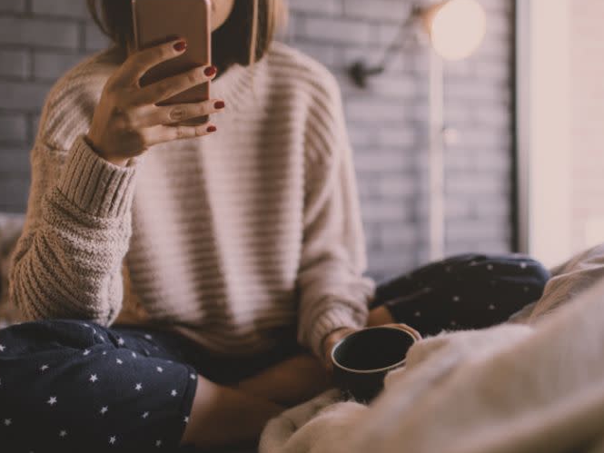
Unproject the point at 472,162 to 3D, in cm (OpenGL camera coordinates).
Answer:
(68, 26, -230)

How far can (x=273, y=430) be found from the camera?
0.70 m

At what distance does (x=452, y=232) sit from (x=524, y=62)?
0.75m

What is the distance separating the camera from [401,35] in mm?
2144

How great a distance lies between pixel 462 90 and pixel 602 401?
2110mm

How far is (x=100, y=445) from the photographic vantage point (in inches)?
26.9

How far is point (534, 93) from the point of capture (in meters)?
2.34

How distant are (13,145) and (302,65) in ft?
3.35

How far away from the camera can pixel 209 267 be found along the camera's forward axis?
101 centimetres

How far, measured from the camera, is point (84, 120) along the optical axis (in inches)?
36.2

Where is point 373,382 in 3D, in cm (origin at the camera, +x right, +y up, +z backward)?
(8, -18, -65)

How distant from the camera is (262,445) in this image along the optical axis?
69 centimetres

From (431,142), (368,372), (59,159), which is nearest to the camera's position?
(368,372)

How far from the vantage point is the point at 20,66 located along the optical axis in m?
1.68

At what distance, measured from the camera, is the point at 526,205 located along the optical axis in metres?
2.36

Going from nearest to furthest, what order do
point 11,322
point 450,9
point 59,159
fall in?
point 59,159 < point 11,322 < point 450,9

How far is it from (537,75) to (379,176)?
818mm

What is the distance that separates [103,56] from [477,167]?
169 cm

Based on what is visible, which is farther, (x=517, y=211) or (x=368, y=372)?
(x=517, y=211)

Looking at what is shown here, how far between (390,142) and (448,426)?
1.90m

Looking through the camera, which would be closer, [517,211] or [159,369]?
[159,369]

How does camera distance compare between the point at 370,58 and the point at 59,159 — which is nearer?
the point at 59,159

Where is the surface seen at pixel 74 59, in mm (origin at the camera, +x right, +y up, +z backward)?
(-670, 493, -1729)
